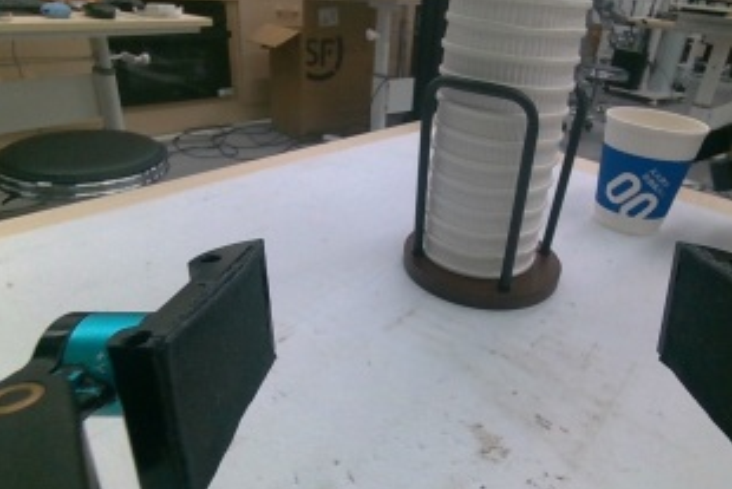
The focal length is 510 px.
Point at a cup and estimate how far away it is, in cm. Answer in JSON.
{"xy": [655, 138], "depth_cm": 38.6}
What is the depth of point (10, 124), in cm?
150.5
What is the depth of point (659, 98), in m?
4.21
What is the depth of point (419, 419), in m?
0.23
